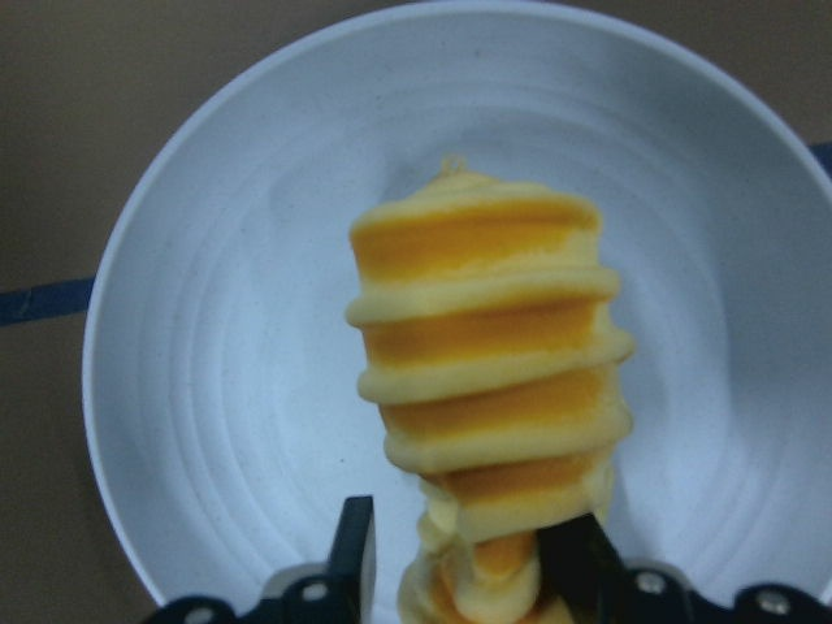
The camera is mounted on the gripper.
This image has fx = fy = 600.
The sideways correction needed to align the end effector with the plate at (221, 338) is 3 inches left.
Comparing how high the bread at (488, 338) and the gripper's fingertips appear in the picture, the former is higher.
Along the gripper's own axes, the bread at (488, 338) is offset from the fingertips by 0 inches right, 2 inches up and 1 inch back.
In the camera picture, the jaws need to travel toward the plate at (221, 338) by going up.
